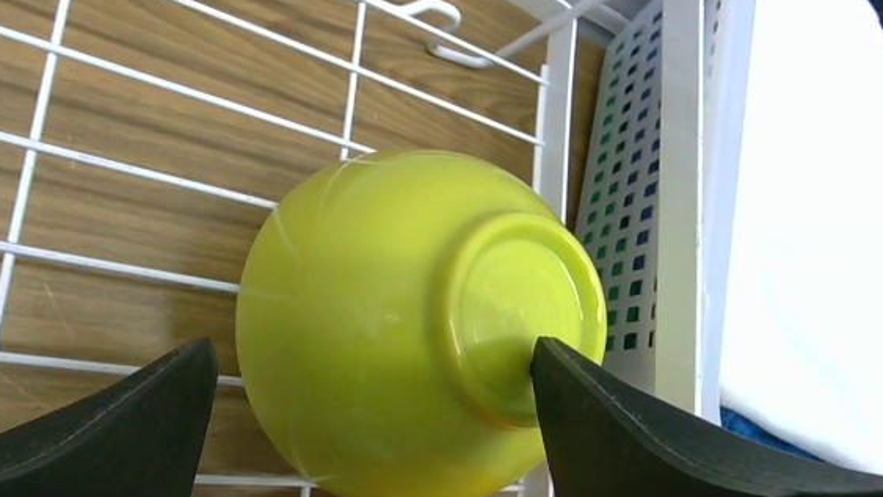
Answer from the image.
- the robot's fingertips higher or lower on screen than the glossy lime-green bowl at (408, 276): lower
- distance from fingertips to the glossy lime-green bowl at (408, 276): 2 cm
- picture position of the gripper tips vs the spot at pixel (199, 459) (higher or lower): higher
